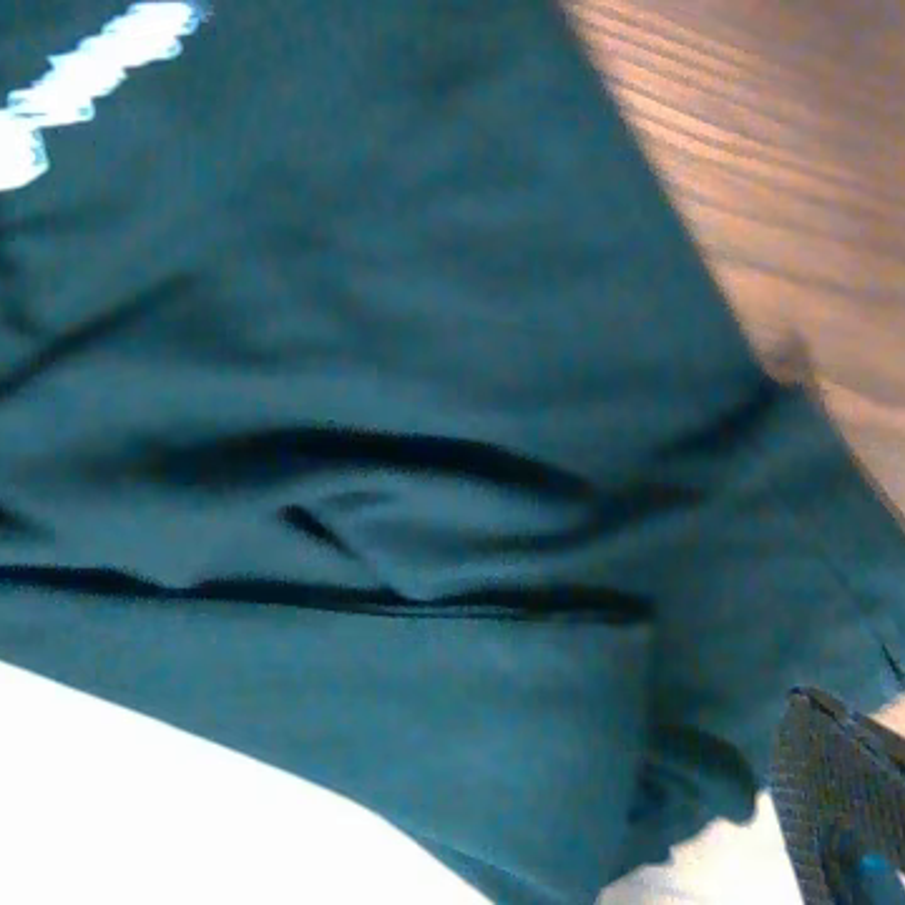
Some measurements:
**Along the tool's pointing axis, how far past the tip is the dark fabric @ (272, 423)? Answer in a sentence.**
The remaining forward travel before the fingers are even with the dark fabric @ (272, 423) is 19.8 centimetres.

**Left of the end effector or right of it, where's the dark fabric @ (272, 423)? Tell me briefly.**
The dark fabric @ (272, 423) lies to the gripper's left.

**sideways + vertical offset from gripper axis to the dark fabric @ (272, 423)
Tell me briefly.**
It's 3.6 centimetres to the left and 4.2 centimetres down.

